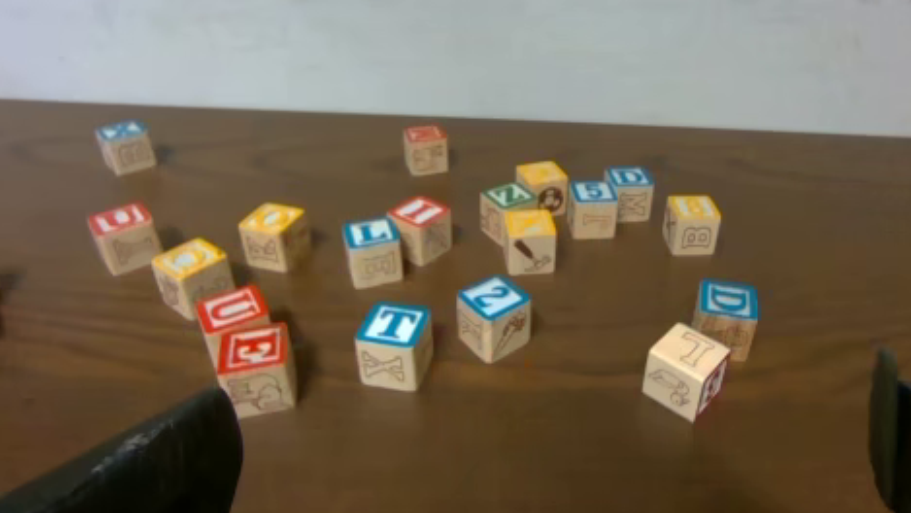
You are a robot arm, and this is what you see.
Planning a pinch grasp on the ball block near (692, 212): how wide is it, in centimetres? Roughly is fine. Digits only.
4
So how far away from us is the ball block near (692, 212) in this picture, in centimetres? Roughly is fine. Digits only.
42
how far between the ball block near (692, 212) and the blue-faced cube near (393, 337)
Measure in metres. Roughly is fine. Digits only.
0.22
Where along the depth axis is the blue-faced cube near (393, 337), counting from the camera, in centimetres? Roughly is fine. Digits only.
31
